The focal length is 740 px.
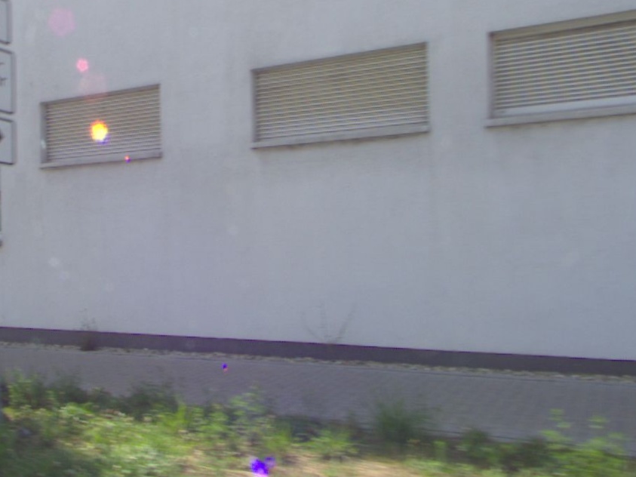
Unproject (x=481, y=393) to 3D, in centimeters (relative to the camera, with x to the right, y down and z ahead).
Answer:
(136, 129, 676)

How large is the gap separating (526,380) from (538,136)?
2222 mm

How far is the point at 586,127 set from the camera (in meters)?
7.47

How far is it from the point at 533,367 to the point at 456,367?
694mm

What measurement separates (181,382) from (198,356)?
159 centimetres

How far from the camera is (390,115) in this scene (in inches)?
324

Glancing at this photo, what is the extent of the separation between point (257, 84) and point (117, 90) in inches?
77.4

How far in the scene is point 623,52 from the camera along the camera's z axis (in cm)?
753

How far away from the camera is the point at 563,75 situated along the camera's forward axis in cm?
770

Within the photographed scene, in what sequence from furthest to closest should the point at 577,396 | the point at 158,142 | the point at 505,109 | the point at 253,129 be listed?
the point at 158,142
the point at 253,129
the point at 505,109
the point at 577,396

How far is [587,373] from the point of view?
7.45m

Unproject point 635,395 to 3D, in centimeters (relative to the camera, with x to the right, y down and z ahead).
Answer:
(258, 126, 682)

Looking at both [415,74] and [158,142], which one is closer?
[415,74]

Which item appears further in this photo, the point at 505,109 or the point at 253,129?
the point at 253,129

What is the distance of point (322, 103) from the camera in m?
8.48

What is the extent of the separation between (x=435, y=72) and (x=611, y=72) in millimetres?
1546

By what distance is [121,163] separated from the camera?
30.4 ft

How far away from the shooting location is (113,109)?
951cm

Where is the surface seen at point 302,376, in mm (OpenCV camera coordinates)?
(-178, 1330, 7512)

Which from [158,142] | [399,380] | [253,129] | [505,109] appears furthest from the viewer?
[158,142]

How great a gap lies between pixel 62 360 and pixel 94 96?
11.1ft

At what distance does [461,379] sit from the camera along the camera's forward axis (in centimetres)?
740

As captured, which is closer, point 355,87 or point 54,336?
point 355,87
